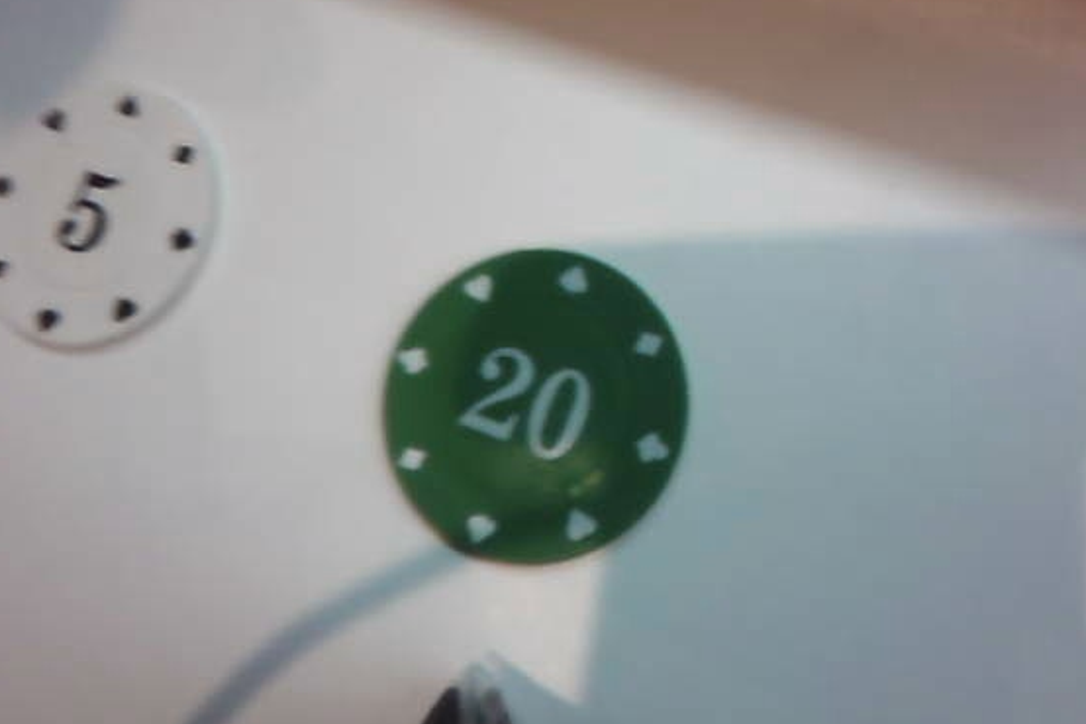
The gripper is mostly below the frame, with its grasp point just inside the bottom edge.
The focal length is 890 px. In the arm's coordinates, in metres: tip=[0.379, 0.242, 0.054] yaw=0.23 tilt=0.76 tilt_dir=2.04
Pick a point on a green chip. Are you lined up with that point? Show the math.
Green chip: at (536, 385)
Where the gripper would land if lowered straight down: (502, 672)
Error right in the picture ≈ 0.004 m
Error up in the picture ≈ 0.035 m
Picture right, in the arm's axes = (cos(yaw), sin(yaw)) = (cos(0.23), sin(0.23)) = (0.974, 0.228)
Picture up, in the arm's axes = (-sin(yaw), cos(yaw)) = (-0.228, 0.974)
Move = error right × picture right + error up × picture up = 0.004 × (0.974, 0.228) + 0.035 × (-0.228, 0.974) = (-0.004, 0.035) m
New position = tip + move = (0.379, 0.242) + (-0.004, 0.035) = (0.375, 0.277) m
Distance to move = √((-0.004)² + 0.035²) = 0.035 m
Lined up (within 0.02 m)? 0.035 ≥ 0.02, so no
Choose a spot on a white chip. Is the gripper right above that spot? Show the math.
White chip: at (100, 201)
Where the gripper would land if lowered straight down: (502, 672)
Error right in the picture ≈ -0.062 m
Error up in the picture ≈ 0.062 m
Picture right, in the arm's axes = (cos(yaw), sin(yaw)) = (cos(0.23), sin(0.23)) = (0.974, 0.228)
Picture up, in the arm's axes = (-sin(yaw), cos(yaw)) = (-0.228, 0.974)
Move = error right × picture right + error up × picture up = -0.062 × (0.974, 0.228) + 0.062 × (-0.228, 0.974) = (-0.075, 0.046) m
New position = tip + move = (0.379, 0.242) + (-0.075, 0.046) = (0.304, 0.288) m
Distance to move = √((-0.075)² + 0.046²) = 0.088 m
Lined up (within 0.02 m)? 0.088 ≥ 0.02, so no
